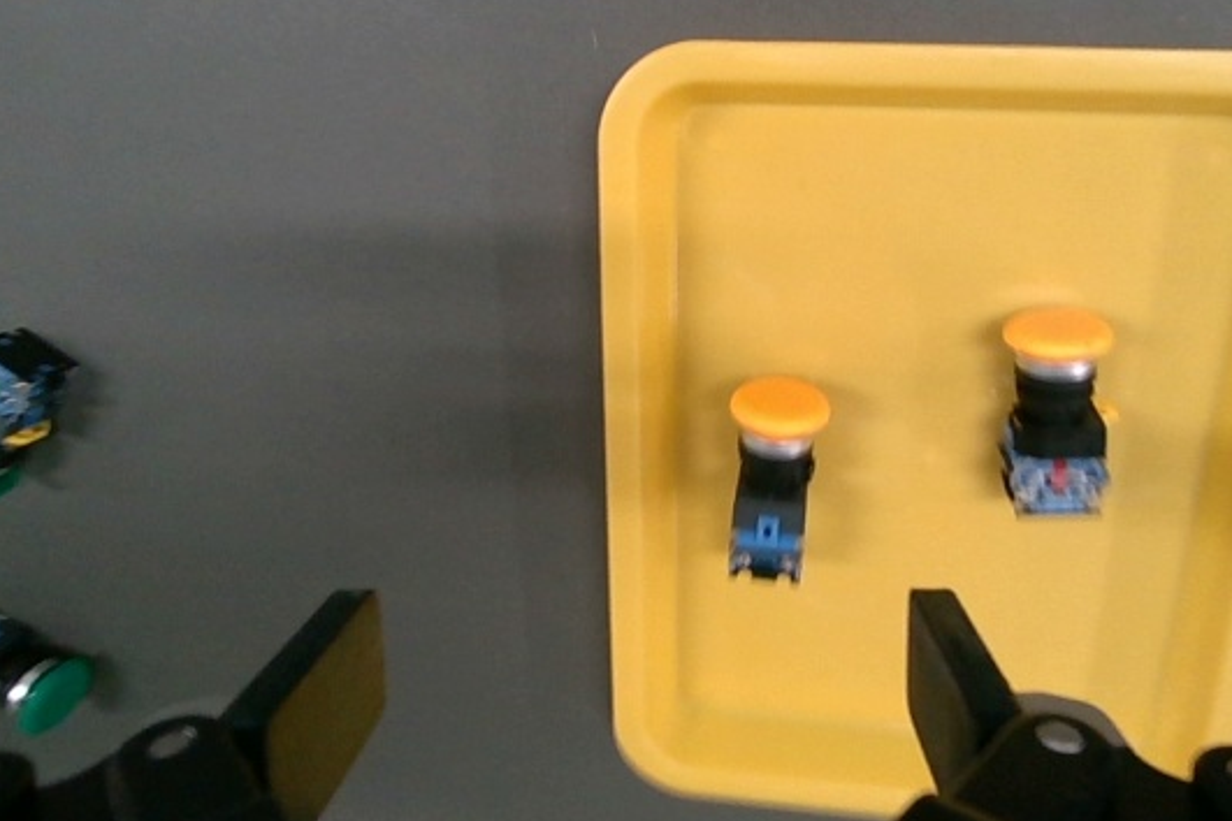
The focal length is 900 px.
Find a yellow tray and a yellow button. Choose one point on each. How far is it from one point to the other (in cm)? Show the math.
Yellow tray: at (831, 214), depth ≈ 35.5 cm
Yellow button: at (780, 407), depth ≈ 35.3 cm
Gap across the image ≈ 7.8 cm
Depth gap = 35.5 − 35.3 = 0.2 cm
Distance = √(gap across the image² + depth gap²) = √(7.8² + 0.2²) = 7.8 cm
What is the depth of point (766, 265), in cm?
36.5
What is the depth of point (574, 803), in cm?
46.5
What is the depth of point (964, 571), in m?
0.393
